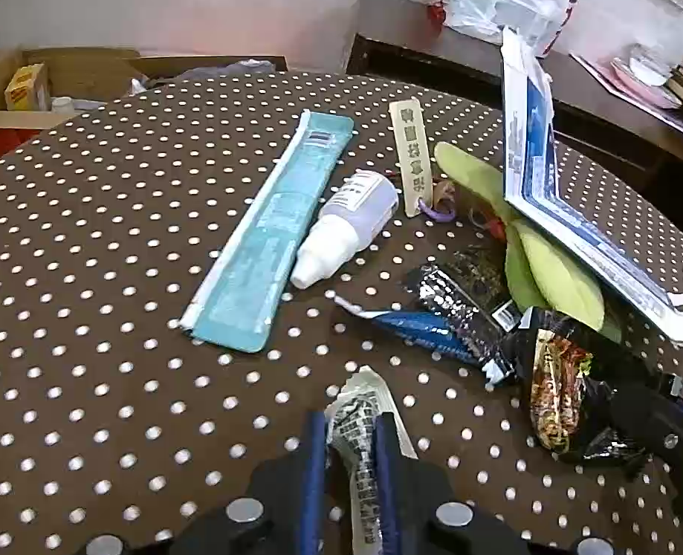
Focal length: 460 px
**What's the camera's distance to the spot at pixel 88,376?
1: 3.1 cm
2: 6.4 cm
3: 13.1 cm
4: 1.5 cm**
3

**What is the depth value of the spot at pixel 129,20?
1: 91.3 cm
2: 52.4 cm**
1

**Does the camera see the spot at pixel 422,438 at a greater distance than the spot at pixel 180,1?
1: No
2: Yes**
1

